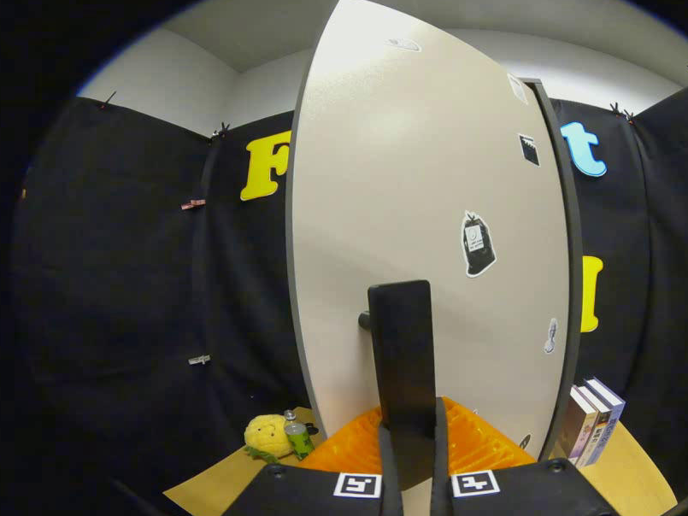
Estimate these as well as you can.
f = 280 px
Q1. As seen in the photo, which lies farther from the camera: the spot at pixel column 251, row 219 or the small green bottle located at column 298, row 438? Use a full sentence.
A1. Ranking the spot at pixel column 251, row 219 and the small green bottle located at column 298, row 438 by depth, the farther comes out as the spot at pixel column 251, row 219.

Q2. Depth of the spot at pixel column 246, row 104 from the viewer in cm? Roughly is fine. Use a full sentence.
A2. The range from the camera to the spot at pixel column 246, row 104 is 120 cm.

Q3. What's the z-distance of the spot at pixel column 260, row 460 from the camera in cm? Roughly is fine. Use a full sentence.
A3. Along the camera's viewing axis, the spot at pixel column 260, row 460 is 57 cm out.

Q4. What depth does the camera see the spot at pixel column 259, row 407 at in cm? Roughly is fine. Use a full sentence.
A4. The spot at pixel column 259, row 407 has a depth from the camera of 95 cm.

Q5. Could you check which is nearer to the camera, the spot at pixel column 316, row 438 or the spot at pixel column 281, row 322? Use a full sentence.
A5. Of the spot at pixel column 281, row 322 and the spot at pixel column 316, row 438, the one nearer the lens is the spot at pixel column 316, row 438.

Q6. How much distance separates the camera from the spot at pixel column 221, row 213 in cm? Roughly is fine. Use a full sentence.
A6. The camera depth at the spot at pixel column 221, row 213 is 105 cm.

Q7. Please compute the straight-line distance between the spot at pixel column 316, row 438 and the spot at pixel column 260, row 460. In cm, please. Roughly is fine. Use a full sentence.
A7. The spot at pixel column 316, row 438 and the spot at pixel column 260, row 460 sit about 20 cm from each other.

